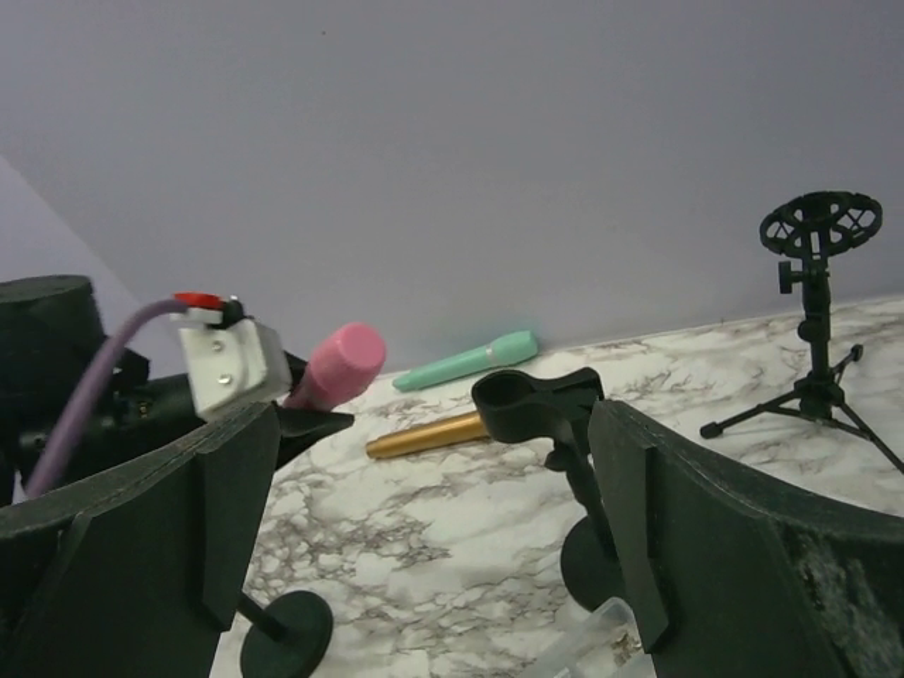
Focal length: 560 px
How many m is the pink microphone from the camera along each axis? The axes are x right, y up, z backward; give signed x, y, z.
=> (-0.071, -0.014, -0.363)
